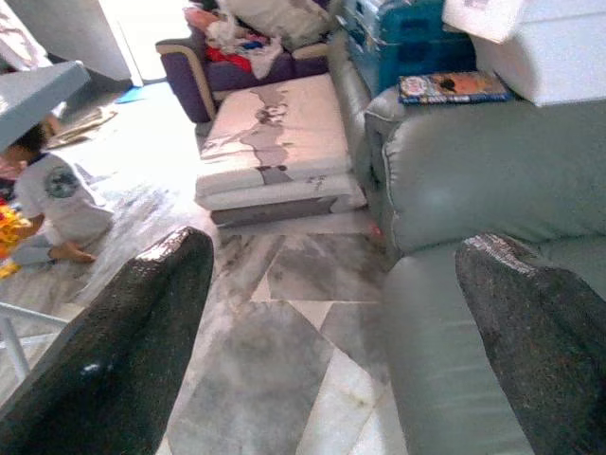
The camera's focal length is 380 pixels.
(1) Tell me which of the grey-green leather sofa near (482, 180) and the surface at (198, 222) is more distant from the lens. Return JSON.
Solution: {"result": "surface at (198, 222)"}
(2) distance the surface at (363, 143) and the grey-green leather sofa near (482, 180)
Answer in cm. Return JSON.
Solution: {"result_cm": 44.5}
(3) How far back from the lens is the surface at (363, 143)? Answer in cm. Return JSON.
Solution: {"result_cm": 100.1}
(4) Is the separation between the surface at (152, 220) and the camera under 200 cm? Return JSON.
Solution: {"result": true}
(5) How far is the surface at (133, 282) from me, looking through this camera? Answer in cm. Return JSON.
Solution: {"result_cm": 7.1}
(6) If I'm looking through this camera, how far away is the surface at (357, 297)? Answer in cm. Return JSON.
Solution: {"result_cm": 112.4}
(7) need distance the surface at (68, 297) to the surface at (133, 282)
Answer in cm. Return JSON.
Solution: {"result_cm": 150.0}
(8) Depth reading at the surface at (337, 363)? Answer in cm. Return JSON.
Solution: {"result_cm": 97.6}
